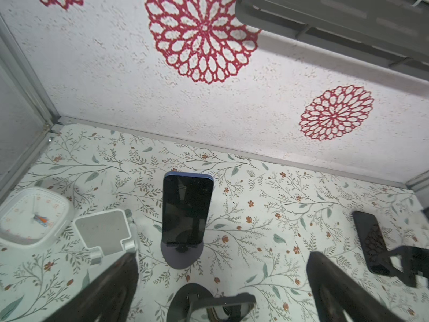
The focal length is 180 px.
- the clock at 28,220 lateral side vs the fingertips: Left
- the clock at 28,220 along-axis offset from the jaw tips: 0.17 m
